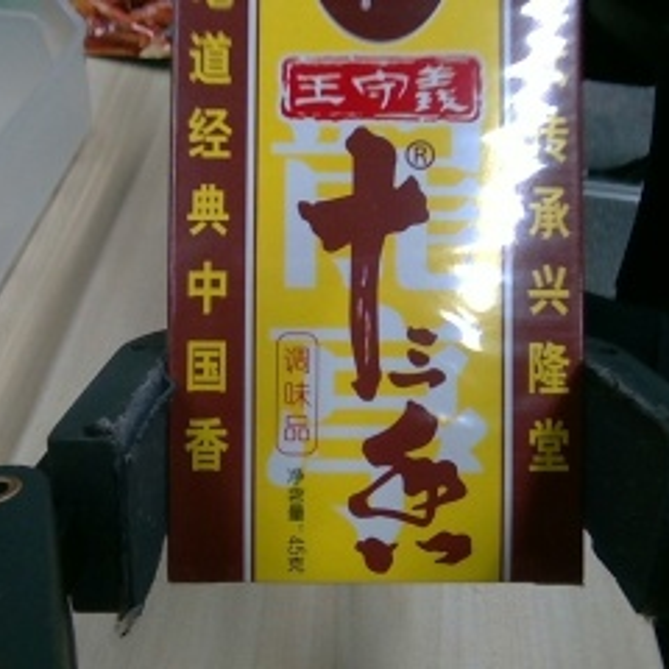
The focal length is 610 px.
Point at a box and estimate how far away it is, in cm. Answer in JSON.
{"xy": [374, 310], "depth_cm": 8.7}
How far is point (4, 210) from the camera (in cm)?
21.3
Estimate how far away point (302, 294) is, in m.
0.087
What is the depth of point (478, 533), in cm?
8.5
